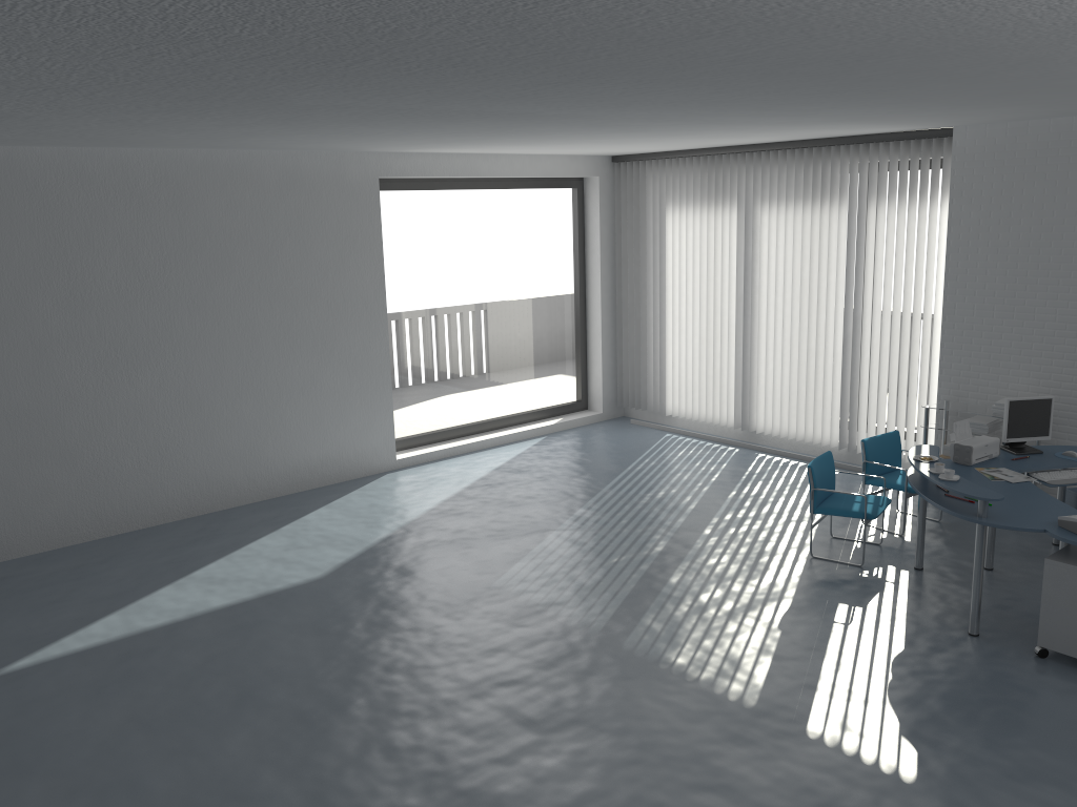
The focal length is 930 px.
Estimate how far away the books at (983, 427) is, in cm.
790.9
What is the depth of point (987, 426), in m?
7.89
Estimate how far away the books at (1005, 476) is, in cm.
631.4
